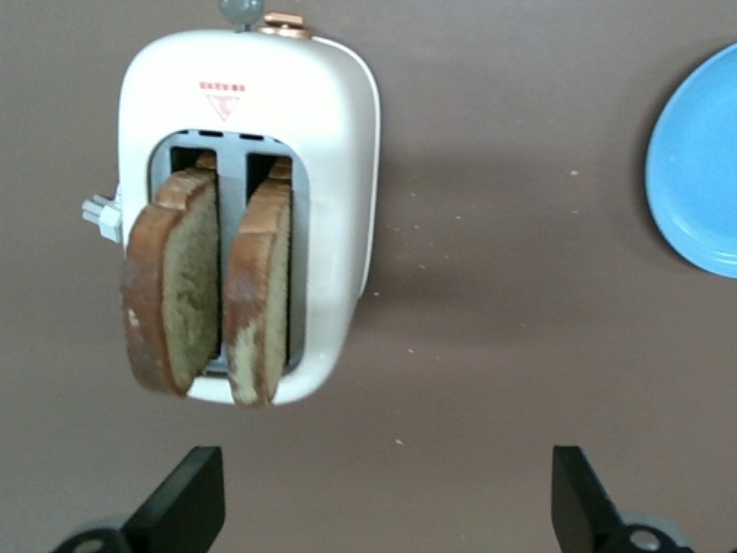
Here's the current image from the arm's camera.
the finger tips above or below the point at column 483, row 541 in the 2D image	Above.
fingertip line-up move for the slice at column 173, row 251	Left by 10.8 cm, up by 5.0 cm.
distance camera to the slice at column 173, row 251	26.4 cm.
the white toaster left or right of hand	Left.
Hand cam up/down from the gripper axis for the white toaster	Up.
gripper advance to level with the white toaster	13.9 cm.
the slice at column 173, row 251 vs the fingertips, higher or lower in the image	Higher.
